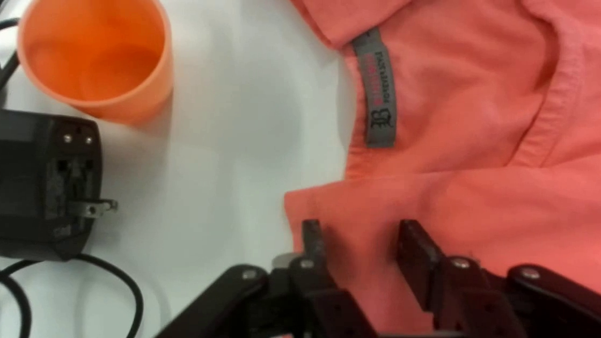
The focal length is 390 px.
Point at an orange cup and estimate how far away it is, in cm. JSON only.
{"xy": [94, 44], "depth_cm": 18.8}
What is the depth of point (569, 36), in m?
0.172
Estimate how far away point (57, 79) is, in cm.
17.1
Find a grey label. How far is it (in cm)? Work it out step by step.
Position in the image: (368, 44)
Opposite edges: (369, 31), (384, 147)
Span in pixels = √((384 − 369)² + (147 − 31)²) = 117 px
Physical span ≈ 5.4 cm
Distance = focal length × physical span / span in pixels = 390 × 5.4 / 117 = 18.0 cm
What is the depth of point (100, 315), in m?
0.198
